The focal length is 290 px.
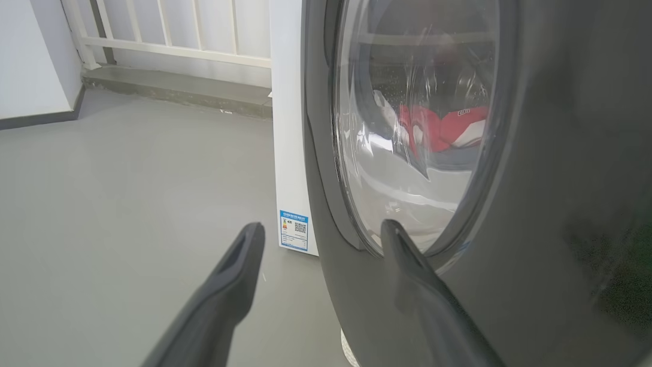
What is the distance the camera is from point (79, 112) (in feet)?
3.502

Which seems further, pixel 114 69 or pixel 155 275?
pixel 114 69

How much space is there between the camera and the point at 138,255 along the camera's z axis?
0.600m

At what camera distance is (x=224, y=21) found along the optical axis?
3.614ft

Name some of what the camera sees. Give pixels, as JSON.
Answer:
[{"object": "white wall", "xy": [3, 42]}]

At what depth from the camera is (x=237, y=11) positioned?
3.507 feet

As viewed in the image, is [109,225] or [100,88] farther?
[100,88]

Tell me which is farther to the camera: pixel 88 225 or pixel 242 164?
pixel 242 164

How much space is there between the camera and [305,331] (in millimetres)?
528

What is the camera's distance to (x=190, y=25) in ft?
3.723

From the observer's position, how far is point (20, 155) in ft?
2.708

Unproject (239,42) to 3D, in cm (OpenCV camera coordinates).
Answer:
(-32.8, -53.7, 113.0)

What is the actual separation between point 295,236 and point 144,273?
1.016 feet

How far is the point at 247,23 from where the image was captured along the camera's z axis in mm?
1086

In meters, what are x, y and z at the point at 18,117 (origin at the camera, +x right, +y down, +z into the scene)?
(-1.033, -0.223, 0.956)

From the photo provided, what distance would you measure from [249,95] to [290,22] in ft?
2.587

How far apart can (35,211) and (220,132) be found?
559 millimetres

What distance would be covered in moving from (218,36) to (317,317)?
1.083 m
